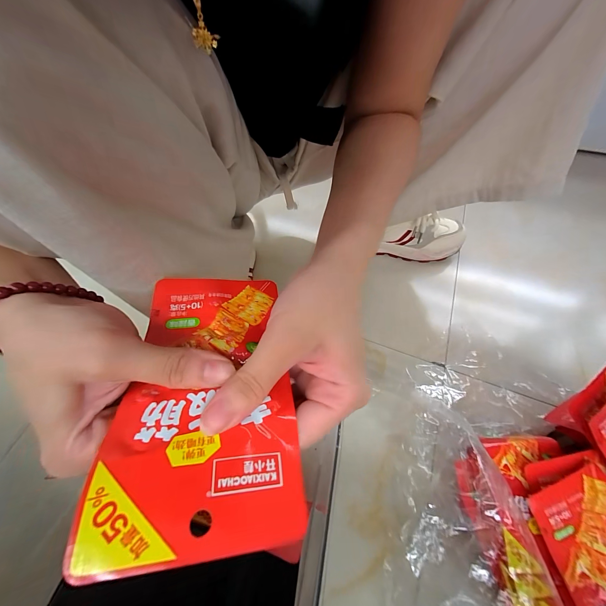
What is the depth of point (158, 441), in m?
0.142
